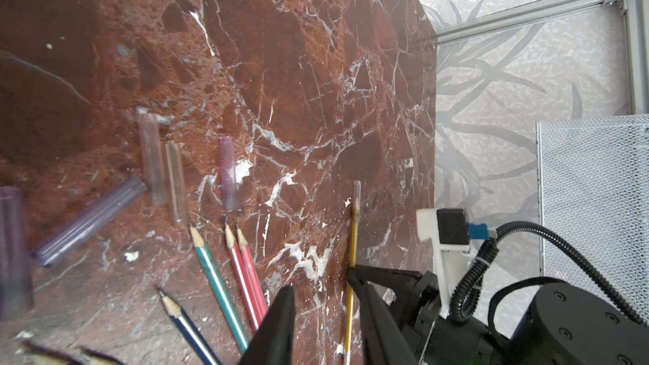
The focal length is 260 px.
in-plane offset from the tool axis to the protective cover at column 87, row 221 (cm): 11.0 to the left; 0.7 up
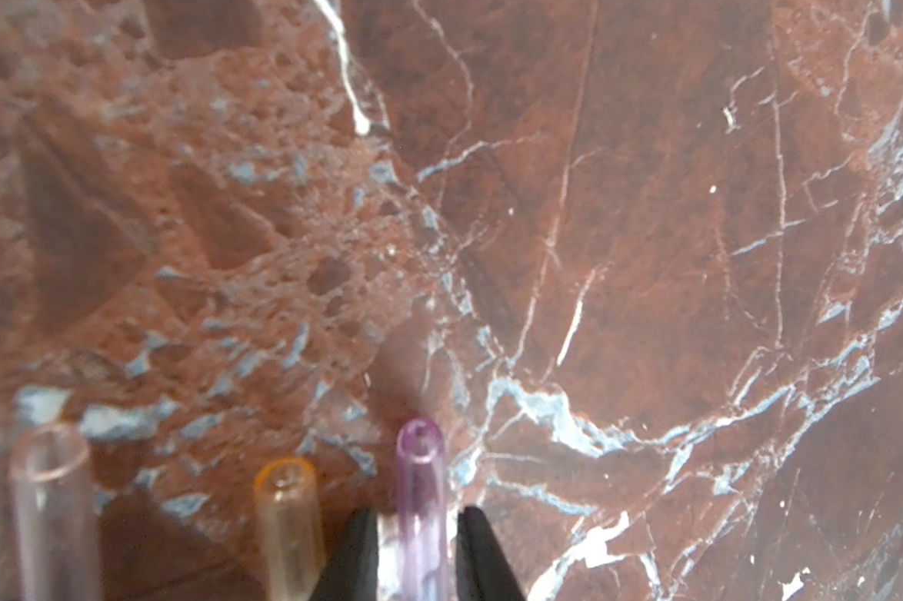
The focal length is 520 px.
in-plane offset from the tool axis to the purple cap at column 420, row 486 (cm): 0.1 to the right; 0.5 up
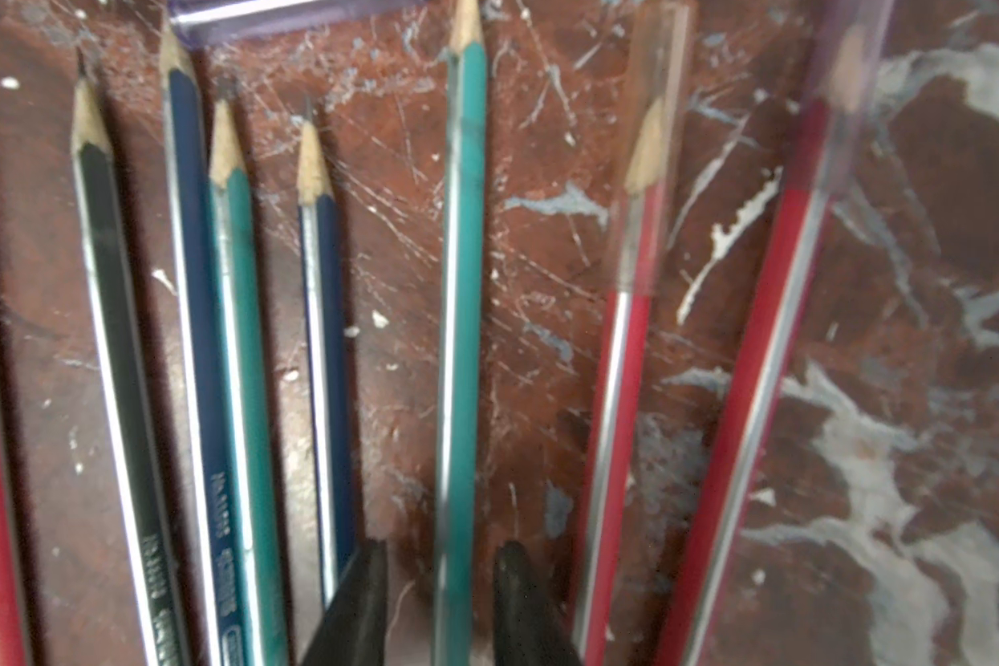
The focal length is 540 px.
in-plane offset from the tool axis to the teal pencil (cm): 0.3 to the right; 3.9 up
